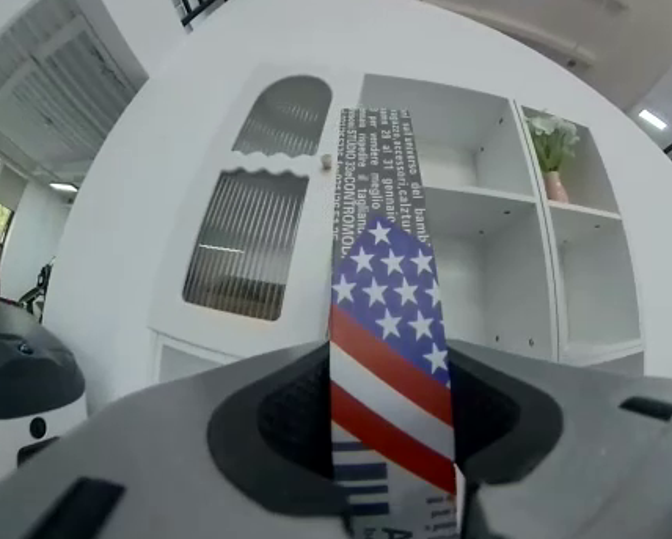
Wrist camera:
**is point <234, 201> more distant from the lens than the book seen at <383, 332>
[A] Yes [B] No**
A

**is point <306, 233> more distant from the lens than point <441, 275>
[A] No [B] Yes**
A

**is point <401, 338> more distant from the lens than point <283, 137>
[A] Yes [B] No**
B

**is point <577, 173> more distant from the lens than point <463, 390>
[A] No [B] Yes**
B

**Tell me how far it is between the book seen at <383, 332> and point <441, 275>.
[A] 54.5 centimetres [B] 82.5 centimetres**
A

